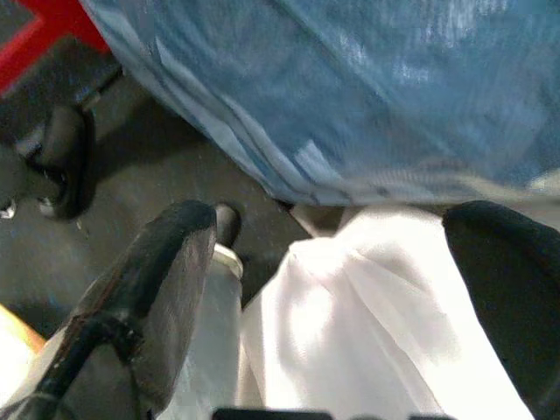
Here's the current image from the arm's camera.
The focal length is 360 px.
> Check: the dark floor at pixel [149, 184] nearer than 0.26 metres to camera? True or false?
False.
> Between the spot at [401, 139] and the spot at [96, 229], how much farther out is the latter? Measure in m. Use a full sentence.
In this image, the spot at [96, 229] is behind the spot at [401, 139] by roughly 0.444 metres.
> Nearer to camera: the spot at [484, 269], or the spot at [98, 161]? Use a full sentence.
Of the spot at [98, 161] and the spot at [484, 269], the one nearer the lens is the spot at [484, 269].
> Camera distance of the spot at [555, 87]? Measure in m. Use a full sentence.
The z-distance from the camera to the spot at [555, 87] is 0.114 metres.
